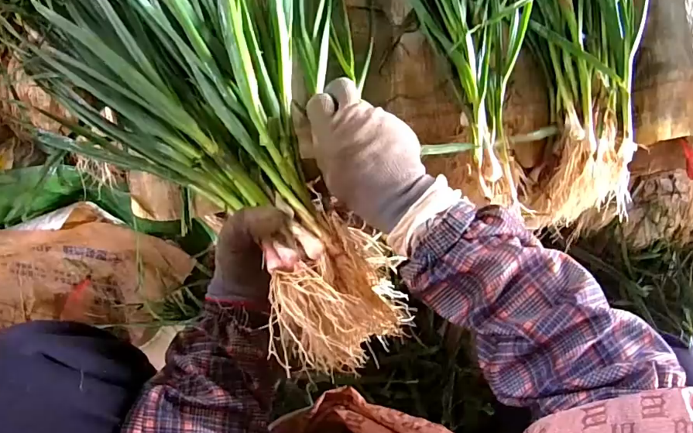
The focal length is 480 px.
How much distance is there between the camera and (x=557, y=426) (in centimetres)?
26.7

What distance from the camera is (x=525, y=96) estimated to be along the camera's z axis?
51.2 centimetres

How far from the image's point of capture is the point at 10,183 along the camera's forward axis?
47.4 centimetres

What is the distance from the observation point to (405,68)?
0.486 meters

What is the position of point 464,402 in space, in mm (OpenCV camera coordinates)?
(177, 272, 650)

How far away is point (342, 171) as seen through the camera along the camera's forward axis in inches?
14.45

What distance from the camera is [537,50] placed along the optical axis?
510mm

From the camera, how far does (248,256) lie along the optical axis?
38.5 centimetres

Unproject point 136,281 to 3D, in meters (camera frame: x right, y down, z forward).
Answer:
(-0.296, 0.095, 0.626)

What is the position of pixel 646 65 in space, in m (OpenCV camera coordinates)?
(0.414, -0.199, 0.532)

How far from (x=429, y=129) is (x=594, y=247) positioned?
14.23 inches

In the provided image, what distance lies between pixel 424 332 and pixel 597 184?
32.6 cm

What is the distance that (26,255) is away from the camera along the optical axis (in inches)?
22.11

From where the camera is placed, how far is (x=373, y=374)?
632 millimetres
